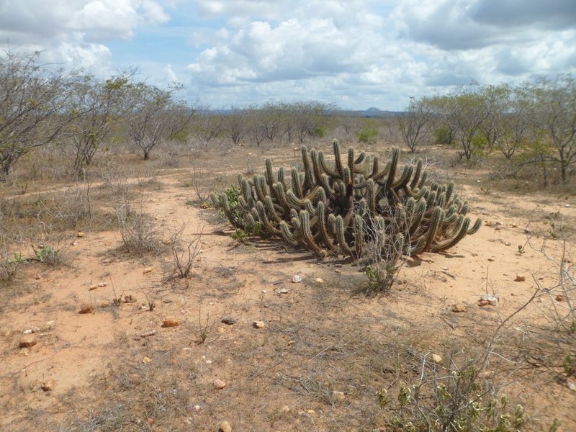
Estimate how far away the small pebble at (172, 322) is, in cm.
353.9
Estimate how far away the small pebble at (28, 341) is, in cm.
324.2
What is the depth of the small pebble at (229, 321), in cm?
362.2
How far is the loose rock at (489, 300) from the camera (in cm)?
402.9
